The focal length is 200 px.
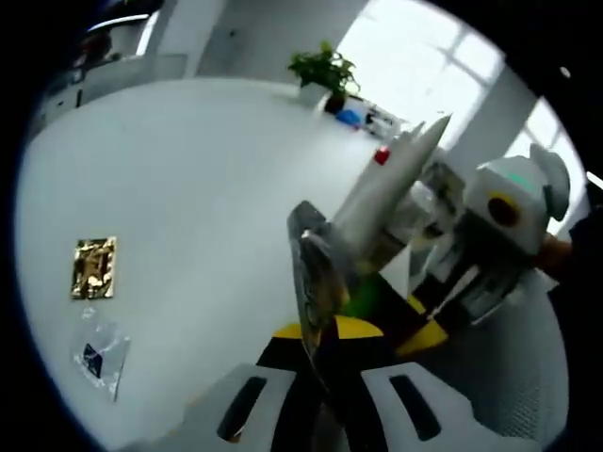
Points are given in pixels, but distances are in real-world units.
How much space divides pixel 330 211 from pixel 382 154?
143 mm

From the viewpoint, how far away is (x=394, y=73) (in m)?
1.553

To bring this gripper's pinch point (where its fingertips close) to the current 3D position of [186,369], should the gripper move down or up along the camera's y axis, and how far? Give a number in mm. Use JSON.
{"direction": "down", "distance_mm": 47}

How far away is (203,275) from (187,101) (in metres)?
0.568

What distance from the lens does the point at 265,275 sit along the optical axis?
0.576 feet

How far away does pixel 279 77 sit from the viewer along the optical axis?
175.6 centimetres

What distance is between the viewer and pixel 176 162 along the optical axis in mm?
223

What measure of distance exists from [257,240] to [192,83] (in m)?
0.915

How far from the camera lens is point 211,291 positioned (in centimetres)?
14.3

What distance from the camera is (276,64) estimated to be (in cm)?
164.3

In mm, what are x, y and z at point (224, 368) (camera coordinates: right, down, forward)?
(-69, 98, 107)

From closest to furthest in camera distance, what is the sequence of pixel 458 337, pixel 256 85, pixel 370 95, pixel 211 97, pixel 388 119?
1. pixel 458 337
2. pixel 211 97
3. pixel 256 85
4. pixel 388 119
5. pixel 370 95

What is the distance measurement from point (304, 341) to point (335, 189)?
292 mm

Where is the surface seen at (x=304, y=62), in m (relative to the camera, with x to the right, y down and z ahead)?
(-0.075, -0.828, 0.718)

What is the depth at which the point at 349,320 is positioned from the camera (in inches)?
3.65

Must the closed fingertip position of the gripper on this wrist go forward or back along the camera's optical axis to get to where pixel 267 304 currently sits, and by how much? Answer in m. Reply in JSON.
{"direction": "forward", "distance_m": 0.032}

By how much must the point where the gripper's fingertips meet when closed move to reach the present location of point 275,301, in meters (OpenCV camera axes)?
(-0.036, 0.009, 0.037)

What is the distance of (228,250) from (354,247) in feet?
0.384

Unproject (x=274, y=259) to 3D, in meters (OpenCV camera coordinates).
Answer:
(-0.045, 0.027, 0.193)

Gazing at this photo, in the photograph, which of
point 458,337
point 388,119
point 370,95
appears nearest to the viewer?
point 458,337

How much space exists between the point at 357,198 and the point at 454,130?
2364 mm

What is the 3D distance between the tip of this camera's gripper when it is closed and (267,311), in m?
0.052

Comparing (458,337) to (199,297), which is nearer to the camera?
(458,337)

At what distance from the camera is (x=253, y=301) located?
0.503ft

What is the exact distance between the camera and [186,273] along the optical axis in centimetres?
14.2

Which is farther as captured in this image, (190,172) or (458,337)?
(190,172)

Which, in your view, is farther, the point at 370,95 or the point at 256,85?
the point at 370,95
